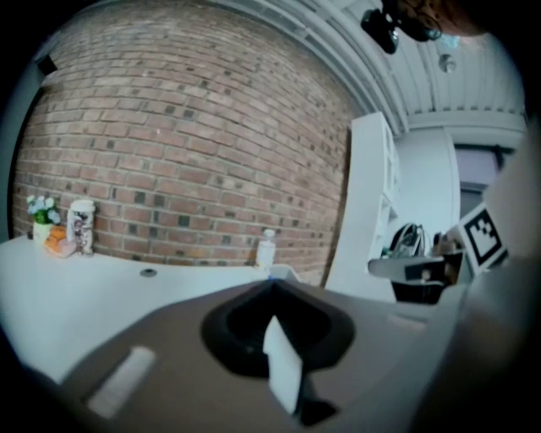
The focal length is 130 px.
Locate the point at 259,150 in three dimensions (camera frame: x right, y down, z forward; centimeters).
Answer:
(-5.3, -30.2, 52.8)

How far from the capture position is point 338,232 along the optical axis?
0.95 metres

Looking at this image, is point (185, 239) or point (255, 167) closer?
point (185, 239)

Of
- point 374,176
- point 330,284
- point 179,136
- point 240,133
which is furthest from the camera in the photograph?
point 330,284

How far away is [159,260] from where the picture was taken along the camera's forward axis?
1.242ft

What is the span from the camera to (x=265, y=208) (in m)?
0.58

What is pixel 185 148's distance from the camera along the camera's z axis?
38.0 cm

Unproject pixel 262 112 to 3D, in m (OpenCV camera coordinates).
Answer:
(-0.044, -0.497, 0.502)

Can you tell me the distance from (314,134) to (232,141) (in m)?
0.52

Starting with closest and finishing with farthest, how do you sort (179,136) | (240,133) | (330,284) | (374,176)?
(179,136), (240,133), (374,176), (330,284)

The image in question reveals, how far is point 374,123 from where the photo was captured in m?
0.66

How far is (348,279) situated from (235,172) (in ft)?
3.02

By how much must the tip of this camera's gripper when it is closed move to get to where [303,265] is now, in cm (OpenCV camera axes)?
(19.4, 25.6, 66.6)

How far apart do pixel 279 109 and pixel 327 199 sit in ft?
2.03

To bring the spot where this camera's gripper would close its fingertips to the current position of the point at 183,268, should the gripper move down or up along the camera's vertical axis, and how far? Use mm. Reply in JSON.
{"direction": "down", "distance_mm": 139}

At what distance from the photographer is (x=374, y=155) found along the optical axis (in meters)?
0.68

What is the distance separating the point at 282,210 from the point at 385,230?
0.84 m

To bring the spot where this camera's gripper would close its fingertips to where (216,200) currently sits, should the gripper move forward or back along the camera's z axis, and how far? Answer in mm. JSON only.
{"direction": "forward", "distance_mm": 360}

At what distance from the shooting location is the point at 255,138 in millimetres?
508

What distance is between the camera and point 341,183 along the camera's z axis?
2.922 ft

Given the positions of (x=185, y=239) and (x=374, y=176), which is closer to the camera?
(x=185, y=239)

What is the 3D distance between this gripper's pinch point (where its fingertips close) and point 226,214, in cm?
43.7

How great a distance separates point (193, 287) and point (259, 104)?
0.80m

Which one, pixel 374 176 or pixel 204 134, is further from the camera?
pixel 374 176

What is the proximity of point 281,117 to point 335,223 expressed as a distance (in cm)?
78.9

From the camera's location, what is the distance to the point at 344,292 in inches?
28.42

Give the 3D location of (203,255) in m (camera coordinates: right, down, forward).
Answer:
(-0.278, 0.157, 0.468)
